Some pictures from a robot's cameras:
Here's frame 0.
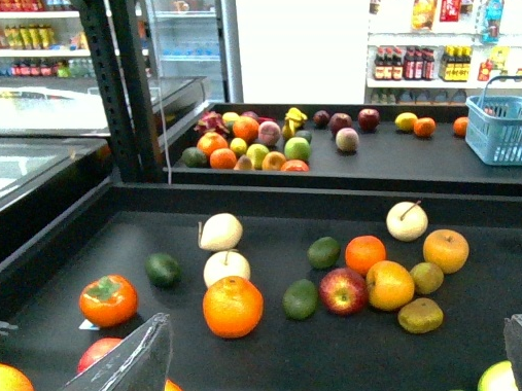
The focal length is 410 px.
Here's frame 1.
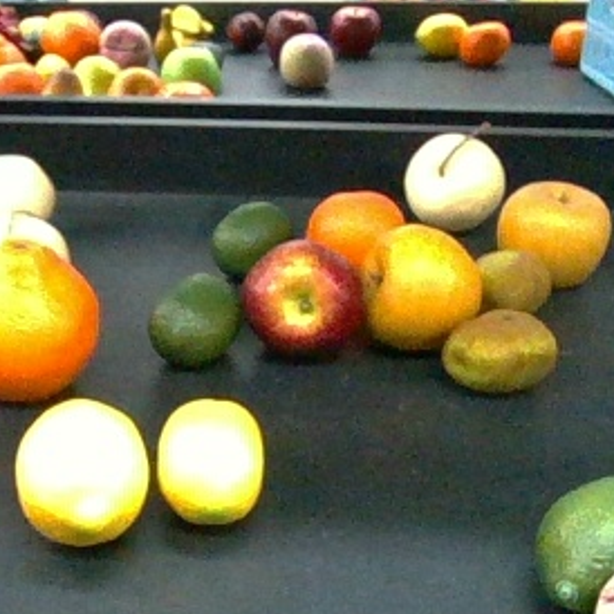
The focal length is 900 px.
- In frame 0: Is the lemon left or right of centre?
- right
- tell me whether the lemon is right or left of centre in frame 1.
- left
